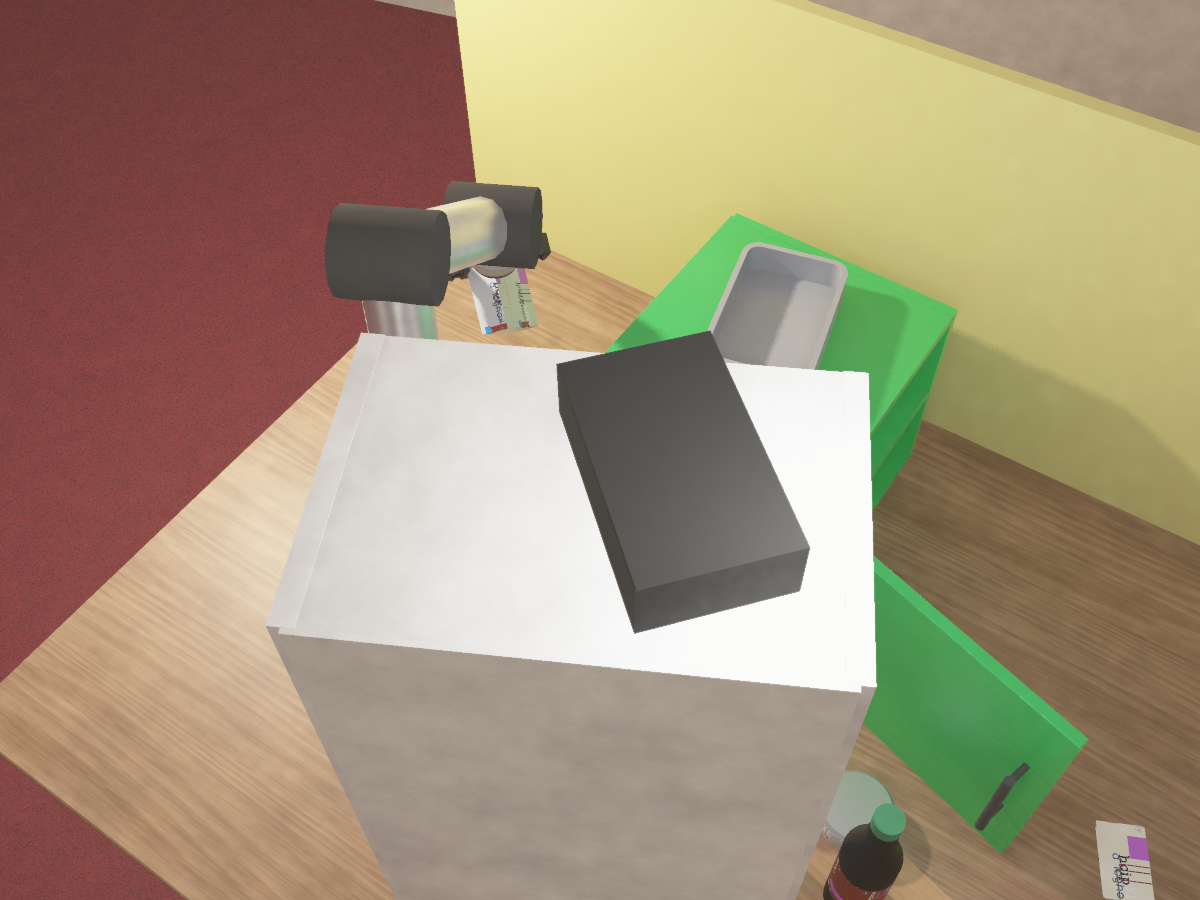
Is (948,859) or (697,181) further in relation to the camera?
(697,181)

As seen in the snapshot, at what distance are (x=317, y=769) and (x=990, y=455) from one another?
0.975 m

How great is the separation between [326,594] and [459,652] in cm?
8.2

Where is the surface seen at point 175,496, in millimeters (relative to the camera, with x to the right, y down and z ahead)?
(-892, 98, 2514)

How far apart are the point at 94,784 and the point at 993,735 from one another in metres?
0.997

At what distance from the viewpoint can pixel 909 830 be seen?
1333 millimetres

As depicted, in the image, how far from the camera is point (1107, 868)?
4.280 feet

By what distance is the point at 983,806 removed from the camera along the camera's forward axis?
1287mm

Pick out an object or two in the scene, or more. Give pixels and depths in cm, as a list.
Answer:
- box [679, 482]: 62.9 cm
- tray [778, 308]: 142.5 cm

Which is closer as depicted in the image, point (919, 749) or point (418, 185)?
point (919, 749)

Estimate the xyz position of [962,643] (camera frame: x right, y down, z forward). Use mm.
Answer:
(350, 187, 1155)

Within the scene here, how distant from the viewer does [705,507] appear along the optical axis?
619mm

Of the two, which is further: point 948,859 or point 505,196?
point 948,859

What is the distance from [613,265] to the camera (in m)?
1.847

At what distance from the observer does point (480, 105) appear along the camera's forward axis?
1767 millimetres

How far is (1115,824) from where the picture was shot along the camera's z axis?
133.4 cm

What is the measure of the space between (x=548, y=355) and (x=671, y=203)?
0.986 metres

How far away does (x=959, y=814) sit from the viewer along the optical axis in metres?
1.340
